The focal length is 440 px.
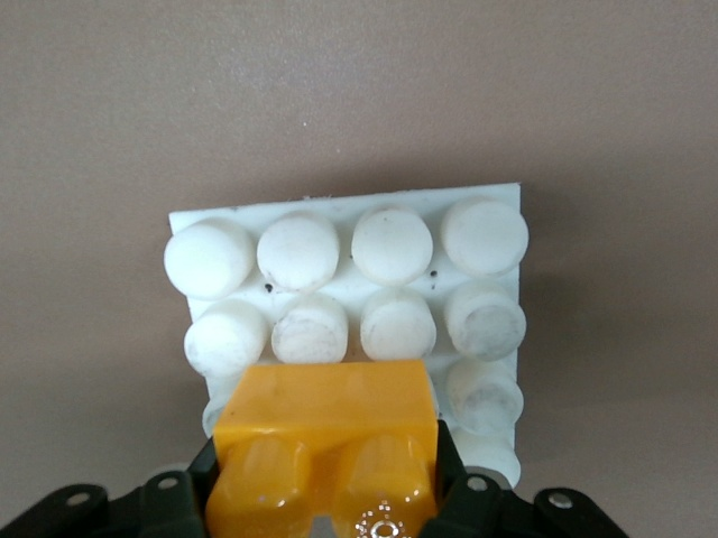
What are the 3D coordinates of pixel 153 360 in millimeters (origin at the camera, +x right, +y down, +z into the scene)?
(-90, 37, 186)

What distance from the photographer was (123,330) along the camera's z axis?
0.594 ft

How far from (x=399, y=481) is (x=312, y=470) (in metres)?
0.027

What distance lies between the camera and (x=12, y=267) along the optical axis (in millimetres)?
172

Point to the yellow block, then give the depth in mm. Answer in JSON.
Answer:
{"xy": [325, 443], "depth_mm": 120}

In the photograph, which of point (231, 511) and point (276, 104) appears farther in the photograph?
point (276, 104)

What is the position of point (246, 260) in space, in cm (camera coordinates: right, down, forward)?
(-4.1, -0.5, 15.3)

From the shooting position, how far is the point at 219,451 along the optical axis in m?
0.123

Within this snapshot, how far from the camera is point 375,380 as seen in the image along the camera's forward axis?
14.2 centimetres

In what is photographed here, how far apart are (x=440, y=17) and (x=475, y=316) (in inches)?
4.03

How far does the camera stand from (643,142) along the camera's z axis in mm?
158

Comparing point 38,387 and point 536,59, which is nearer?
point 536,59

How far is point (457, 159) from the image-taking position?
0.160 metres

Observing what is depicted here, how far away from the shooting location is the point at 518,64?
0.150 meters

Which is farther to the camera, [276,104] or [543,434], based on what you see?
[543,434]

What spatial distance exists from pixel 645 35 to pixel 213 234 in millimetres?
162

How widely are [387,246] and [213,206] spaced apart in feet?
0.228

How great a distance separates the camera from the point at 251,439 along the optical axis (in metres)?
0.121
